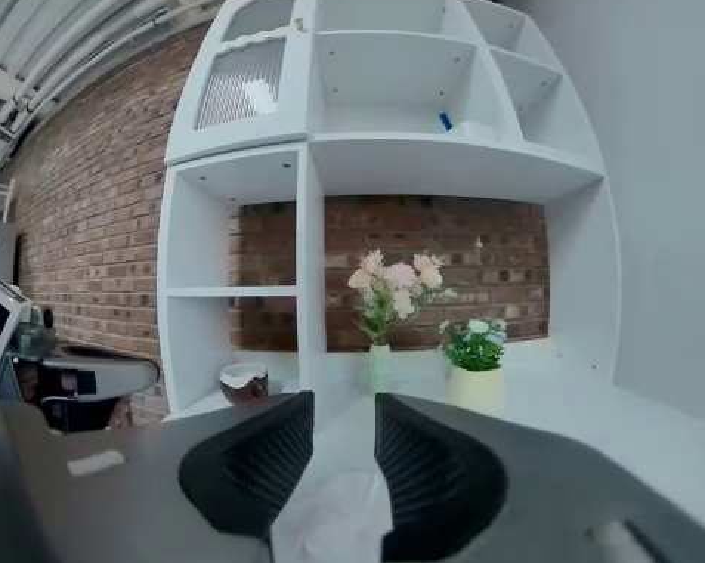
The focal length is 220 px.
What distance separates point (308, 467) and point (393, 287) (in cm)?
31.3

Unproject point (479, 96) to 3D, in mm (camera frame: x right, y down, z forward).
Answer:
(303, -438, 401)

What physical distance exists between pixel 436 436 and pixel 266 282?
65.0cm

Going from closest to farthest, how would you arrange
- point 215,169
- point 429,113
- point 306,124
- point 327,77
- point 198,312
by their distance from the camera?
1. point 306,124
2. point 215,169
3. point 198,312
4. point 327,77
5. point 429,113

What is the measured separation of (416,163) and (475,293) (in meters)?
0.442

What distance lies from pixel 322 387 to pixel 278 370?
0.155m

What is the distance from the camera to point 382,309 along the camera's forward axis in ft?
1.310

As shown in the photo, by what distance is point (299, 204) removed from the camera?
1.095ft

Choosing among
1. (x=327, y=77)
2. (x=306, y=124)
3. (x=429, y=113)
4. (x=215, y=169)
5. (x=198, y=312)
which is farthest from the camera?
(x=429, y=113)

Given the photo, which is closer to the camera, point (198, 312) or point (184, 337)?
point (184, 337)

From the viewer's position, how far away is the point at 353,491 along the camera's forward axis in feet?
0.696

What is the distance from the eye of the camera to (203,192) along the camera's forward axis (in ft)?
1.416

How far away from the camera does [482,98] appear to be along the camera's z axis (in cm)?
39.2

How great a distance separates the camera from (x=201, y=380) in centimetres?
40.9

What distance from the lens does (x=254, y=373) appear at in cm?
39.7

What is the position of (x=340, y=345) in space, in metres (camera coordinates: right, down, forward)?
(-0.035, 0.188, 0.643)

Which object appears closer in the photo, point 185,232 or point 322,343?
point 185,232

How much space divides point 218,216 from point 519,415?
0.803m

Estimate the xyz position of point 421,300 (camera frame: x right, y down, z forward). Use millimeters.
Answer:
(135, 37, 421)

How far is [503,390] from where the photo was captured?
402 mm

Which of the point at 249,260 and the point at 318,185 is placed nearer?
the point at 318,185

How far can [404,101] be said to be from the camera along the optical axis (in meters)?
0.570

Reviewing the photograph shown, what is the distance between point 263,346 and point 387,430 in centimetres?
63.3
